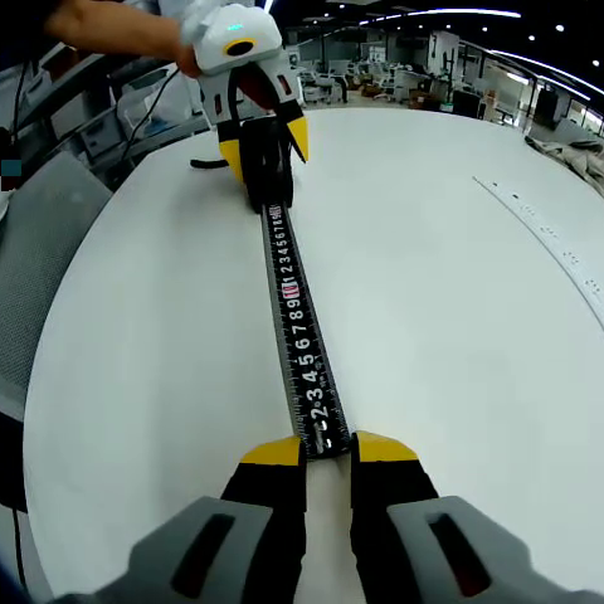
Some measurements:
Prompt: Tell me the width of the black numbered blade in the real world.
Response: 0.023 meters

